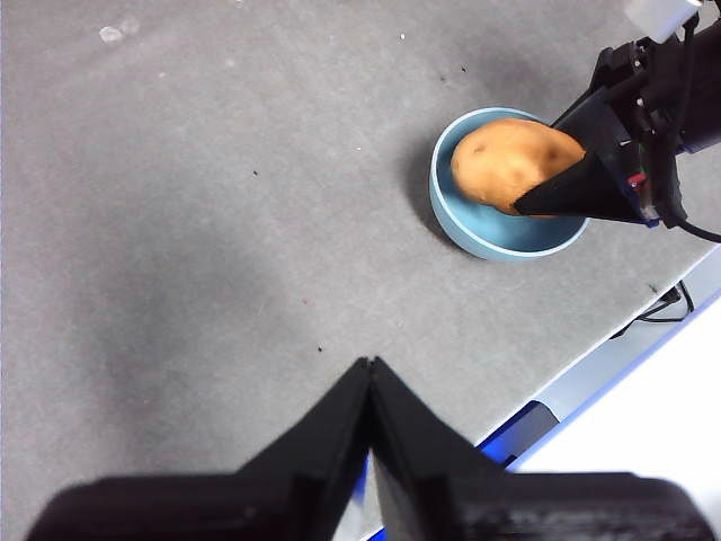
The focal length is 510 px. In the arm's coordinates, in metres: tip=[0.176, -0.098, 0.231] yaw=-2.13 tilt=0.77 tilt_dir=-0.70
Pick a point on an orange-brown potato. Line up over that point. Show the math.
Orange-brown potato: at (504, 158)
Going straight down, the gripper lands at: (326, 455)
Error right in the image ≈ 0.110 m
Error up in the image ≈ 0.182 m
Image right, in the arm's axes = (cos(yaw), sin(yaw)) = (cos(-2.13), sin(-2.13)) = (-0.531, -0.848)
Image up, in the arm's axes = (-sin(yaw), cos(yaw)) = (0.848, -0.531)
Move = error right · image right + error up · image up = 0.110 · (-0.531, -0.848) + 0.182 · (0.848, -0.531) = (0.096, -0.190) m
New position = tip + move = (0.176, -0.098) + (0.096, -0.190) = (0.272, -0.288) m
Distance to move = √(0.096² + (-0.190)²) = 0.213 m
Lined up to begin with (within 0.02 m)? 0.213 ≥ 0.02, so no
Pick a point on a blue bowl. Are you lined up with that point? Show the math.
Blue bowl: at (539, 237)
Going straight down, the gripper lands at: (326, 455)
Error right in the image ≈ 0.151 m
Error up in the image ≈ 0.150 m
Image right, in the arm's axes = (cos(yaw), sin(yaw)) = (cos(-2.13), sin(-2.13)) = (-0.531, -0.848)
Image up, in the arm's axes = (-sin(yaw), cos(yaw)) = (0.848, -0.531)
Move = error right · image right + error up · image up = 0.151 · (-0.531, -0.848) + 0.150 · (0.848, -0.531) = (0.047, -0.208) m
New position = tip + move = (0.176, -0.098) + (0.047, -0.208) = (0.223, -0.306) m
Distance to move = √(0.047² + (-0.208)²) = 0.213 m
Lined up (within 0.02 m)? 0.213 ≥ 0.02, so no
